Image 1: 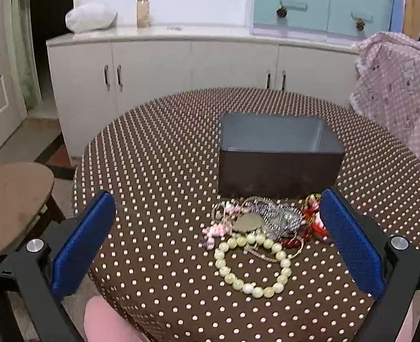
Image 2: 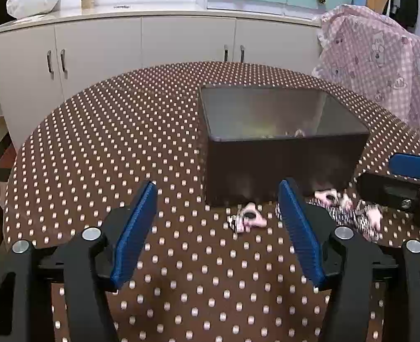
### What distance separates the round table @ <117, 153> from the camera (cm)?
25.5

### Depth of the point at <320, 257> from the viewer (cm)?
7.4

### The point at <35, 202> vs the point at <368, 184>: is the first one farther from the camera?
yes

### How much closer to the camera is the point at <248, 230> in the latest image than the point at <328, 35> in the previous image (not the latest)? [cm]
80.4

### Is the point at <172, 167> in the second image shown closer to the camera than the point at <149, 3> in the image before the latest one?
yes

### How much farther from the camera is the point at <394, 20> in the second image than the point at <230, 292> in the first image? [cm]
71.4

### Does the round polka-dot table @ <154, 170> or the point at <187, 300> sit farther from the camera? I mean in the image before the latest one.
round polka-dot table @ <154, 170>

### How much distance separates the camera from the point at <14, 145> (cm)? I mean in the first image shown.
156.1

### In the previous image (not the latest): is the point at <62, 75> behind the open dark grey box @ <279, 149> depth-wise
yes

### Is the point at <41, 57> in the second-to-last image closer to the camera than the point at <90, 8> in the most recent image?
no

